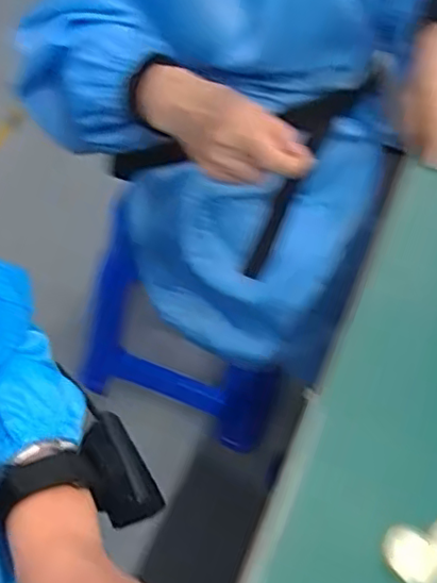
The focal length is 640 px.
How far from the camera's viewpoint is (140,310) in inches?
52.42

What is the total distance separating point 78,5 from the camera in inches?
22.78

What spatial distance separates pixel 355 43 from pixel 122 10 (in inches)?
9.62

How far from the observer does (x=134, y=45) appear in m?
0.57

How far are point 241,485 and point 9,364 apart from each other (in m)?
0.89

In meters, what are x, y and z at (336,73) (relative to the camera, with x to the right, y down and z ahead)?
(0.121, -0.228, 0.698)

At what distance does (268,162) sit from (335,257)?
0.30 meters

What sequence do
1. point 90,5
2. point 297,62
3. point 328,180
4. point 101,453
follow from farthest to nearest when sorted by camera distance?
point 328,180, point 297,62, point 90,5, point 101,453

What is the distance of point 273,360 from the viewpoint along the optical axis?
0.91 m

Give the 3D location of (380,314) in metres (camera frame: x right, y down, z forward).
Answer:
(0.150, 0.022, 0.632)

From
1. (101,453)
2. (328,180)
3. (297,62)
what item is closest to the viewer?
(101,453)

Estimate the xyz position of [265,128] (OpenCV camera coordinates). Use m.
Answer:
(0.035, -0.128, 0.514)

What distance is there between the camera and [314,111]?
2.379 ft

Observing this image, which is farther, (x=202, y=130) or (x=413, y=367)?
(x=413, y=367)

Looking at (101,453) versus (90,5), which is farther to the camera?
(90,5)

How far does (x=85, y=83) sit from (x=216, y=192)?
9.57 inches

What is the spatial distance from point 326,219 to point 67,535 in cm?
54.4

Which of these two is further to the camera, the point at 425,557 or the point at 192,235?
the point at 192,235

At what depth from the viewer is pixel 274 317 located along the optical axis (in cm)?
86.7

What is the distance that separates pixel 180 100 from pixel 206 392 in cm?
70.2

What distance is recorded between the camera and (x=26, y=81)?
0.67 metres

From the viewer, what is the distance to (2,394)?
37.8 cm

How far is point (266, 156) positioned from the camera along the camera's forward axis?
514mm
